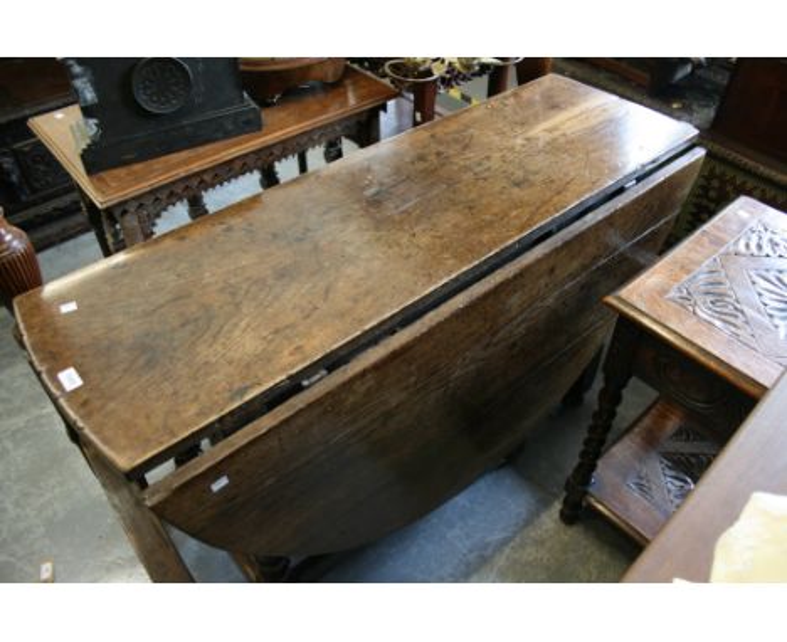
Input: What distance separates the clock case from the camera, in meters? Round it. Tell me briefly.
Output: Estimated at 2.0 m.
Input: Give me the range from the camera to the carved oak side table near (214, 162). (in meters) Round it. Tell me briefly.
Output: Maybe 2.1 m.
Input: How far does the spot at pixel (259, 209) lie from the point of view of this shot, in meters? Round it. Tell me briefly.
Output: Approximately 1.8 m.
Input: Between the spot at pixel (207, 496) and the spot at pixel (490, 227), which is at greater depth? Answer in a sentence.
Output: My answer is the spot at pixel (490, 227).
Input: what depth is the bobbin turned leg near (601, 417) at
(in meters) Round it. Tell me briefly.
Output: 1.9 m, roughly.
